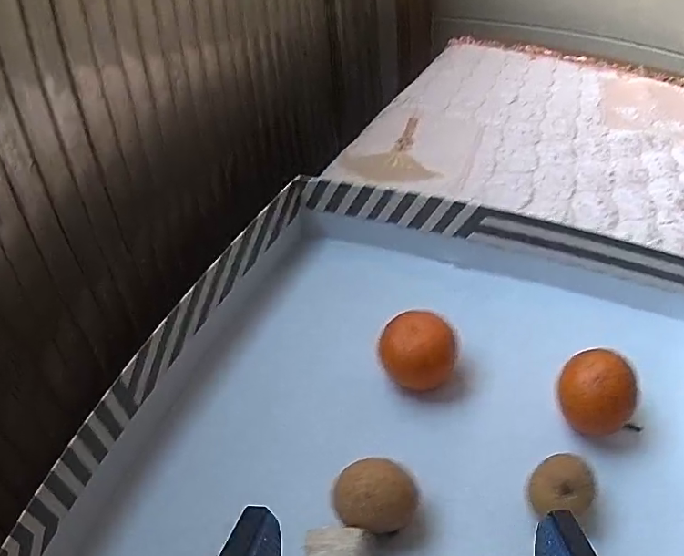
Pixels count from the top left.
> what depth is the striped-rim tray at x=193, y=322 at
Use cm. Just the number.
23.3
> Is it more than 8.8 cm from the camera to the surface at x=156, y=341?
yes
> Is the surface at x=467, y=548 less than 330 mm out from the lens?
yes
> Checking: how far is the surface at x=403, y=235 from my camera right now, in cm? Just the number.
28.4
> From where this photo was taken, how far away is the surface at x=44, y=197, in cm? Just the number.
29.6
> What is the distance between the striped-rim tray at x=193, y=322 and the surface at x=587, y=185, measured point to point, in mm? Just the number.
262
